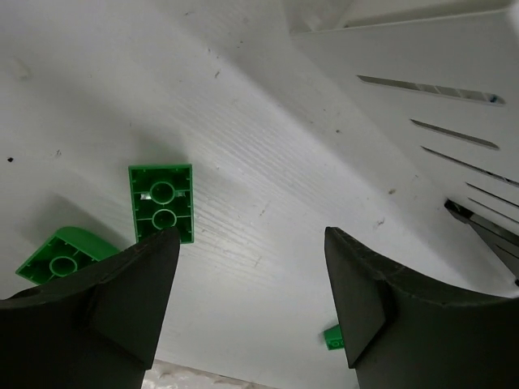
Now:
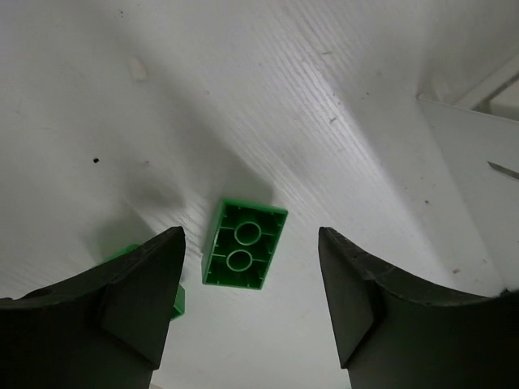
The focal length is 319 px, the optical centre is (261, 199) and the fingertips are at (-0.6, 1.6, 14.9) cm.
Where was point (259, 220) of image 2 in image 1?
[169, 178]
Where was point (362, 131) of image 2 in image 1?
[249, 77]
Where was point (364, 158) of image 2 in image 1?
[260, 102]
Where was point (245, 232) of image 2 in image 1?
[161, 193]
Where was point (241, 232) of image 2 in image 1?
[156, 193]
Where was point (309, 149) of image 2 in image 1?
[204, 106]
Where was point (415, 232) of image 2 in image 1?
[337, 163]
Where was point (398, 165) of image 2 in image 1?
[296, 102]
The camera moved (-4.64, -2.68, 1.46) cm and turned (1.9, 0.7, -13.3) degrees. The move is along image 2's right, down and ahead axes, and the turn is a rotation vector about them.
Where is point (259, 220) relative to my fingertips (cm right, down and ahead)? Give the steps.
In image 1: (169, 178)
Lens distortion: small
Without the rotation = (169, 178) rotated by (-1.9, -0.7, 13.3) degrees = (171, 167)
Shift in x = 171 − 259 = -88 px
Pixels from centre = 171 − 261 = -90 px
Depth = (focal length × move right − pixels from centre × move ahead) ÷ shift = (319 × (-4.64) − (-90) × 1.46) ÷ (-88) = (-1480.16 − (-131.4)) ÷ (-88) = -1348.76 ÷ (-88) = 15.3 cm
Right of the camera = (x − centre x) × depth ÷ focal length = (259 − 261) × 15.3 ÷ 319 = -0.1 cm
Down from the camera = (y − centre y) × depth ÷ focal length = (220 − 199) × 15.3 ÷ 319 = 1.0 cm
From the fingertips = (right, down, depth) − fingertips = (-0.1, 1.0, 15.3) − (-0.6, 1.6, 14.9) = (0.5, -0.6, 0.4) cm
Is that point where the fingertips would close? maybe
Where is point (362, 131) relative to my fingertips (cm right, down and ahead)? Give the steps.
In image 1: (249, 77)
Lens distortion: small
Without the rotation = (249, 77) rotated by (-1.9, -0.7, 13.3) degrees = (272, 89)
Shift in x = 272 − 362 = -90 px
Pixels from centre = 272 − 261 = 11 px
Depth = (focal length × move right − pixels from centre × move ahead) ÷ shift = (319 × (-4.64) − 11 × 1.46) ÷ (-90) = (-1480.16 − 16.06) ÷ (-90) = -1496.22 ÷ (-90) = 16.6 cm
Right of the camera = (x − centre x) × depth ÷ focal length = (362 − 261) × 16.6 ÷ 319 = 5.3 cm
Down from the camera = (y − centre y) × depth ÷ focal length = (131 − 199) × 16.6 ÷ 319 = -3.5 cm
From the fingertips = (right, down, depth) − fingertips = (5.3, -3.5, 16.6) − (-0.6, 1.6, 14.9) = (5.9, -5.1, 1.7) cm
Is that point where the fingertips would close? no
